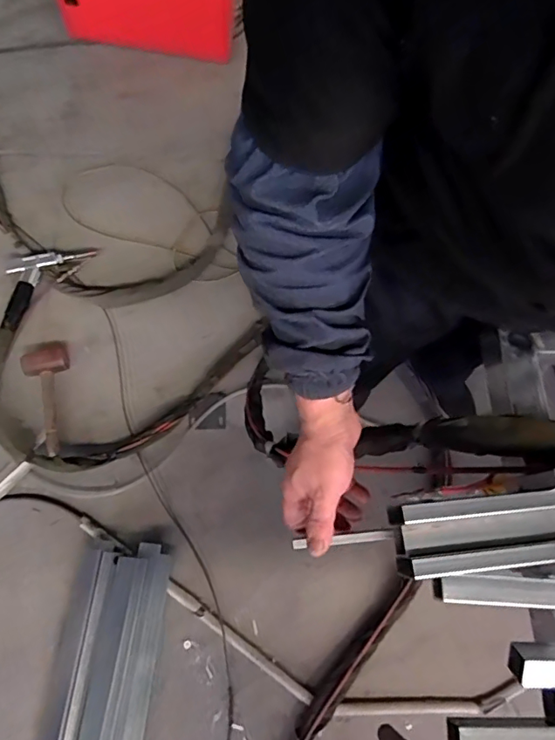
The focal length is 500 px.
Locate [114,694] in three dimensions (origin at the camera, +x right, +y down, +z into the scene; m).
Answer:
(-0.371, 0.739, 1.135)

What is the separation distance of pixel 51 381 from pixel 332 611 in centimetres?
95.3

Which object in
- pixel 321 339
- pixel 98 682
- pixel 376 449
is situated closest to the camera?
pixel 321 339

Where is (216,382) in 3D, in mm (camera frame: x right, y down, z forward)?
(-170, 36, 1400)

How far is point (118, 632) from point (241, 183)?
114.1 cm

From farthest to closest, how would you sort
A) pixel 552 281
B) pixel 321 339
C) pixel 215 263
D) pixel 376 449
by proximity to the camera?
1. pixel 215 263
2. pixel 376 449
3. pixel 321 339
4. pixel 552 281

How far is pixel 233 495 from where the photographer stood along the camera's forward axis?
4.236 feet

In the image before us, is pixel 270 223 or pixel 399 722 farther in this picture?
pixel 399 722

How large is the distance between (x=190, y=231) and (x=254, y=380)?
23.19 inches

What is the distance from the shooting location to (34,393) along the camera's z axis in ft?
4.577

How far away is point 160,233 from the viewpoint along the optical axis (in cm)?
161.3

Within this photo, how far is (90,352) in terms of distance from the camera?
1.419 meters

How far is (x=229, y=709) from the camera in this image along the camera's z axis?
3.797 ft

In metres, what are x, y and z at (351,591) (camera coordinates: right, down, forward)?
(0.183, 0.550, 1.237)

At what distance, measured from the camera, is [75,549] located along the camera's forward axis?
125.6 cm

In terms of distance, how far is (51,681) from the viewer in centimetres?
114.6

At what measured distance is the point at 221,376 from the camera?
1.404 m

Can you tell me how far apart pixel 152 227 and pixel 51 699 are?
1.309m

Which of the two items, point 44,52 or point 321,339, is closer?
point 321,339

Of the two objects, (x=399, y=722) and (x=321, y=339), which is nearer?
(x=321, y=339)

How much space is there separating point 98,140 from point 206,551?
1.405 metres

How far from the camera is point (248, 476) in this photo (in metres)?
1.307

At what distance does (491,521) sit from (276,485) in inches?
33.13
